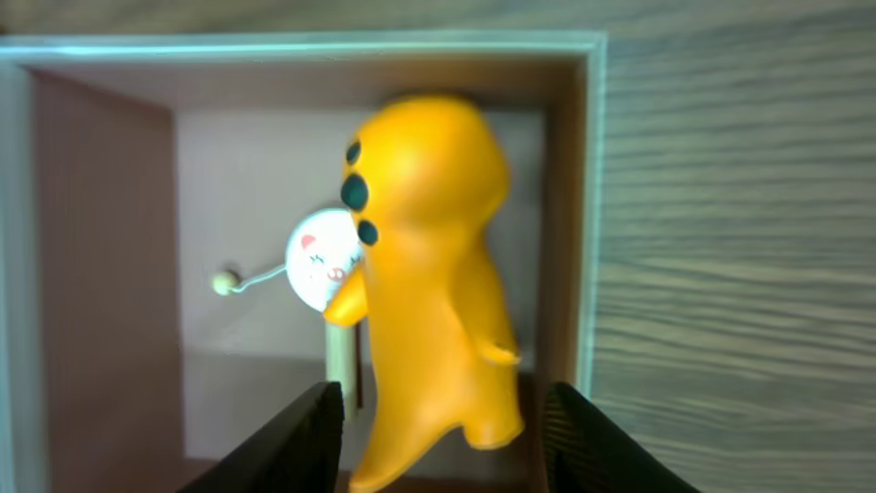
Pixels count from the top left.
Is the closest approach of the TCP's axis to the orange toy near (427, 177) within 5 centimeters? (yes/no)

yes

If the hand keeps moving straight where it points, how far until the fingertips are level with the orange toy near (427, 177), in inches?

roughly 3.1 inches

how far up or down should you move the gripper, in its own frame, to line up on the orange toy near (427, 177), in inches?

1.1 inches up

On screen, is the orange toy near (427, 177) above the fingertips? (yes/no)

yes

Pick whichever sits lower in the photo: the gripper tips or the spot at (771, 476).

the spot at (771, 476)

